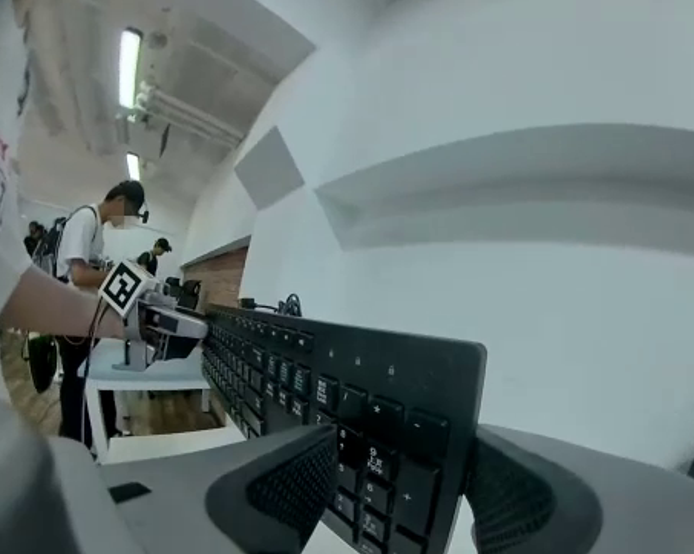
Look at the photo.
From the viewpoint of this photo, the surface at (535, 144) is 12.2 inches away.
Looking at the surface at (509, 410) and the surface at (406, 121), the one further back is the surface at (406, 121).
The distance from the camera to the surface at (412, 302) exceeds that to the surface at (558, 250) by 8.7 inches.
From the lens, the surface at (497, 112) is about 13.0 inches away.
